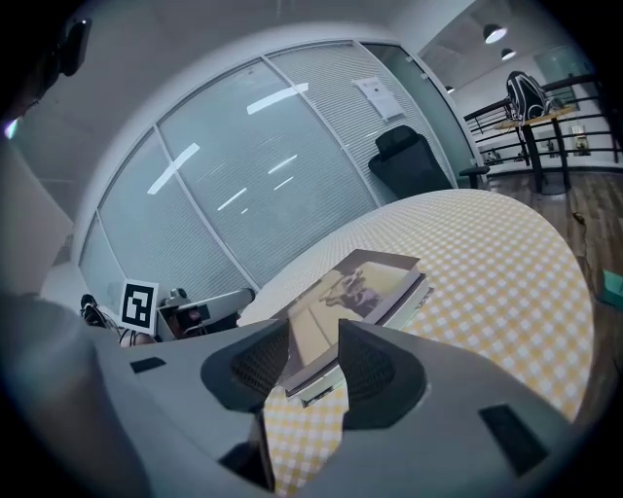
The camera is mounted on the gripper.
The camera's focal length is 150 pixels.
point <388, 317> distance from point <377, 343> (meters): 0.109
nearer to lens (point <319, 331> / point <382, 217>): point <319, 331>
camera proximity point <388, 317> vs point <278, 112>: point <388, 317>
